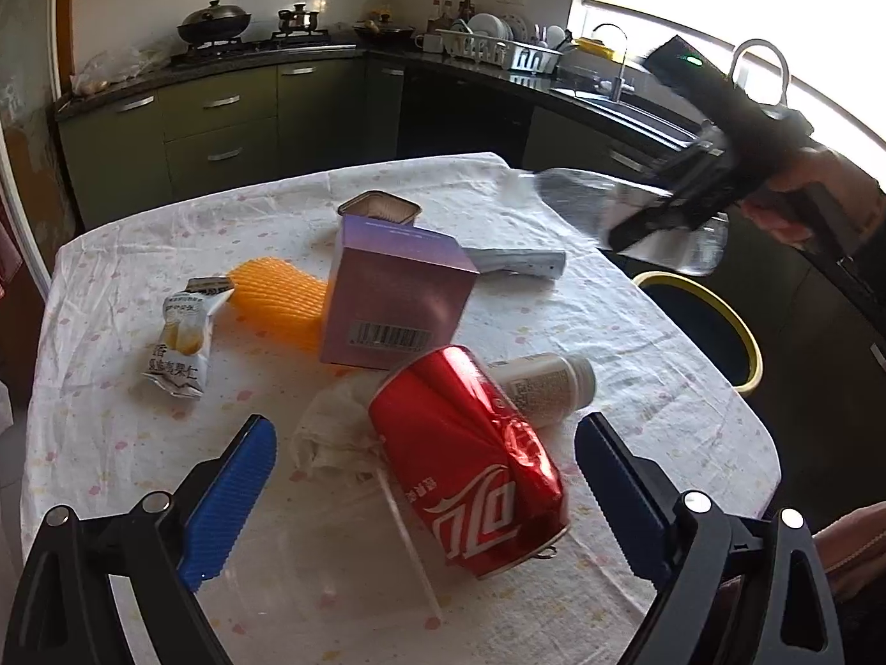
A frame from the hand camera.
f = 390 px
If the camera pans right, does the small snack packet at <177, 366> leave the frame later or earlier than whatever is at the centre right now?
A) earlier B) later
A) earlier
A puck slides from the small snack packet at <177, 366> horizontally toward the right border of the image. Will it go over the image's central vertical line?
A) yes B) no
A) yes
